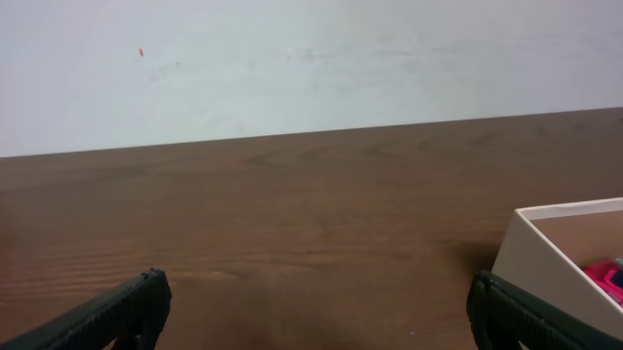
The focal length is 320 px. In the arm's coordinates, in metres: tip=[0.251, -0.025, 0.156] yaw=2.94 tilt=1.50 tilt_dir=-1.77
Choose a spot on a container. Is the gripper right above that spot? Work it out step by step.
Container: at (545, 248)
Where the gripper would land: below the image
Offset right in the image ~ 0.149 m
Offset up in the image ~ 0.086 m
Image right, in the arm's axes = (cos(yaw), sin(yaw)) = (cos(2.94), sin(2.94)) = (-0.980, 0.200)
Image up, in the arm's axes = (-sin(yaw), cos(yaw)) = (-0.200, -0.980)
Move = offset right * image right + offset up * image up = 0.149 * (-0.980, 0.200) + 0.086 * (-0.200, -0.980) = (-0.163, -0.054) m
Goal = tip + move = (0.251, -0.025) + (-0.163, -0.054) = (0.088, -0.079) m
Length of the move = sqrt((-0.163)**2 + (-0.054)**2) = 0.172 m
Lined up (within 0.02 m)? 0.172 >= 0.02, so no
